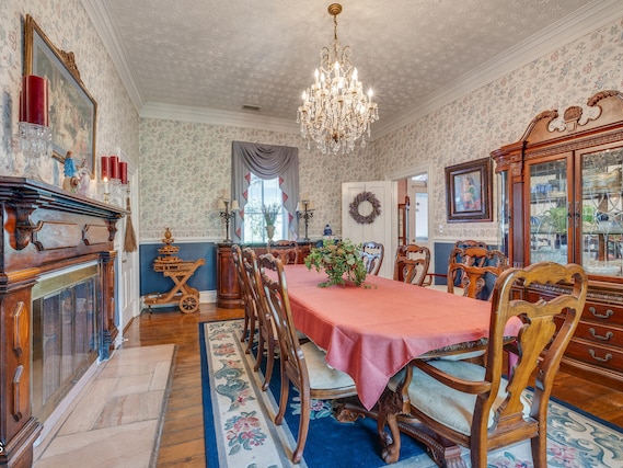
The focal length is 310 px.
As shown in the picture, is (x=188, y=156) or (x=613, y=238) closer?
(x=613, y=238)

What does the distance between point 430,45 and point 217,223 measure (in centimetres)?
368

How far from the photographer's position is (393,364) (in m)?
1.29

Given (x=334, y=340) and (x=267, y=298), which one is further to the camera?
(x=267, y=298)

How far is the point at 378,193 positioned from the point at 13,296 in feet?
15.8

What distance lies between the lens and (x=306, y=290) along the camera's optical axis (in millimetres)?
2145

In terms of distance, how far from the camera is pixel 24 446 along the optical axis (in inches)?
49.8

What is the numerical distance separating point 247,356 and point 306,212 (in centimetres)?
293

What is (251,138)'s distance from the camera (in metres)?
5.12

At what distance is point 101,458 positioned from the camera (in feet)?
4.92

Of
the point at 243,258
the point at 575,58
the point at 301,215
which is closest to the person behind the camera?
the point at 243,258

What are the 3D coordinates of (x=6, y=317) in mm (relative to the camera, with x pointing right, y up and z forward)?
(-1227, -334, 1179)

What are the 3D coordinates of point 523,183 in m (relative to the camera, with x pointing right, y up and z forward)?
(1.92, 0.46, 2.91)

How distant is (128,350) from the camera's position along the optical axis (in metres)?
2.91

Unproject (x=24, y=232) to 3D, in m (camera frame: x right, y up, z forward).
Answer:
(-1.23, 0.00, 1.26)

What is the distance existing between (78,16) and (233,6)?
1.17m

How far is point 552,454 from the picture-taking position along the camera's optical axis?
163 cm

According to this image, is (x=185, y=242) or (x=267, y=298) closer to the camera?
(x=267, y=298)

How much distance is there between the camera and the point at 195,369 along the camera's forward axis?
252cm

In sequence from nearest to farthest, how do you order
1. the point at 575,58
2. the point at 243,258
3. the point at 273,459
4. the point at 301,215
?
1. the point at 273,459
2. the point at 243,258
3. the point at 575,58
4. the point at 301,215

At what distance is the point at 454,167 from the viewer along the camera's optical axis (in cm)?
411

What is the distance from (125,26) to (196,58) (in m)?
0.74

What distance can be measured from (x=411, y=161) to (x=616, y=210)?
2.82m
